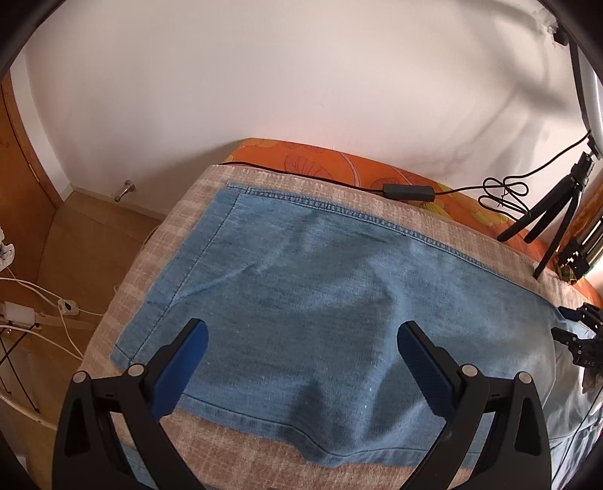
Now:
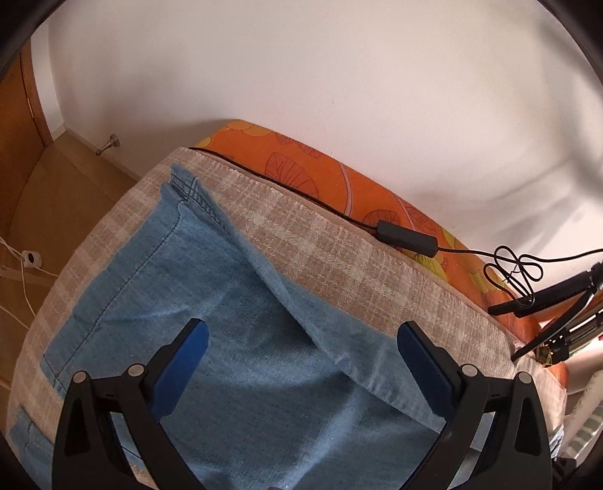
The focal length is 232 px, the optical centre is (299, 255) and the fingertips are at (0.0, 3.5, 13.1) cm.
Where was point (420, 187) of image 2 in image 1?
[410, 153]
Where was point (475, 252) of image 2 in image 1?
[466, 189]
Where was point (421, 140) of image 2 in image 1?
[398, 116]
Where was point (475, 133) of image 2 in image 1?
[436, 97]
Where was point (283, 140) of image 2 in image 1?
[291, 145]
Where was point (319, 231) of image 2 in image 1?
[340, 199]
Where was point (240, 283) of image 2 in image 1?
[290, 241]
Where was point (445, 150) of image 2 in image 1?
[418, 118]
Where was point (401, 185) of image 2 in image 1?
[394, 157]
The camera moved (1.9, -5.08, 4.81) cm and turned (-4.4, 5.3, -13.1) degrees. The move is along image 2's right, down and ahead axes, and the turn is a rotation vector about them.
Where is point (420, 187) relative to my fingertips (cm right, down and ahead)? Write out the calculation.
Same point in image 1: (410, 153)
Lens distortion: too large to triangulate
Depth by eye: about 24.0 cm
Right of the camera: about 14.4 cm
Down from the camera: about -8.1 cm
Offset = (right, down, depth) - fingertips = (14.4, -8.1, 24.0) - (0.0, 3.5, 13.1) = (14.4, -11.6, 10.9) cm
Is that point where the fingertips would close? no
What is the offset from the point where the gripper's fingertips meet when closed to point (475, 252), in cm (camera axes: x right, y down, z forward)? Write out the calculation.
Same point in image 1: (466, 189)
Lens distortion: too large to triangulate
Depth by eye: about 23.6 cm
Right of the camera: about 22.6 cm
Down from the camera: about -0.3 cm
Offset = (right, down, depth) - fingertips = (22.6, -0.3, 23.6) - (0.0, 3.5, 13.1) = (22.6, -3.8, 10.5) cm
Is that point where the fingertips would close? no
